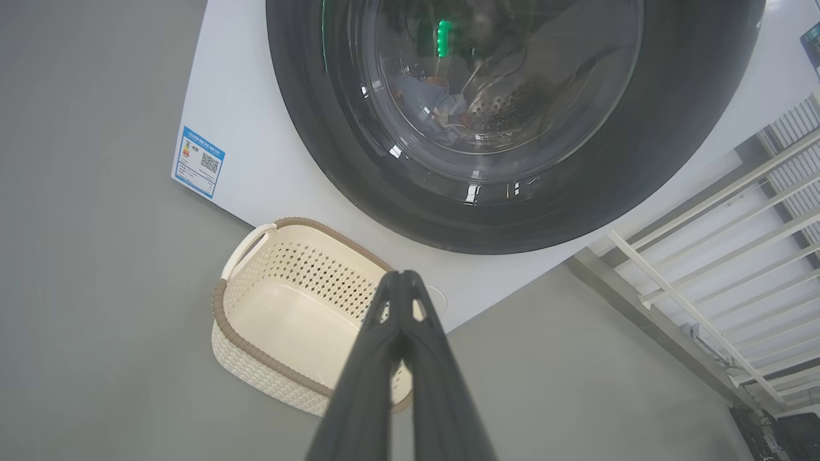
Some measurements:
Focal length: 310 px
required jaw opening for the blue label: 76 mm
